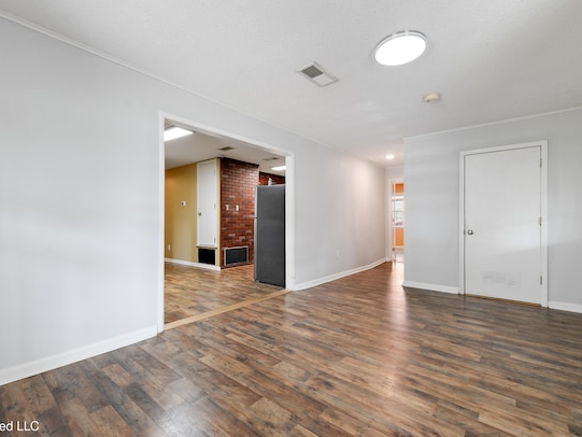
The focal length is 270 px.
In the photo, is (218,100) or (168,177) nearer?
(218,100)

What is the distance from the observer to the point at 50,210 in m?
2.09

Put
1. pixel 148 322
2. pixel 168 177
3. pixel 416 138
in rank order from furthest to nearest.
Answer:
pixel 168 177 → pixel 416 138 → pixel 148 322

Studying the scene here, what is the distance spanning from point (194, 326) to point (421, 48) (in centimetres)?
337

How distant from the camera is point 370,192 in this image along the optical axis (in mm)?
6712

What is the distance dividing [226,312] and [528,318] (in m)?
3.60

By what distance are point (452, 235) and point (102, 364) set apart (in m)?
4.68

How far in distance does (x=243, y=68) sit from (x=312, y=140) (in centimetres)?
238

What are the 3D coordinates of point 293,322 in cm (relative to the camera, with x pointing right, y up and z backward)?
(3, -116, -304)

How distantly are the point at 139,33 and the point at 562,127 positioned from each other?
495 centimetres

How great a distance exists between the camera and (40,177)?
2.05 metres

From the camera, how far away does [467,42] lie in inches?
84.9

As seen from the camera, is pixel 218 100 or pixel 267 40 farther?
pixel 218 100

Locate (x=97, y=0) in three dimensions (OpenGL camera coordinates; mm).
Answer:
(-1271, 1430, -1777)

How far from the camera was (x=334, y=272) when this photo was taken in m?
5.28

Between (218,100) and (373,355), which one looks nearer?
(373,355)

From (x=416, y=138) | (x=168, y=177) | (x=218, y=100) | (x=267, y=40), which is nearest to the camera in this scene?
(x=267, y=40)

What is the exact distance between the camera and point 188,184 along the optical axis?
23.2 feet

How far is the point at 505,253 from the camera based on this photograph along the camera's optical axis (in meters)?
3.90

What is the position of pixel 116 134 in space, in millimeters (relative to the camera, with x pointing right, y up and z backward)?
(-1569, 760, -2442)

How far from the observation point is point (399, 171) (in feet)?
24.4

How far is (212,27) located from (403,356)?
300 centimetres

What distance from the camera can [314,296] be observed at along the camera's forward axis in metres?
4.09
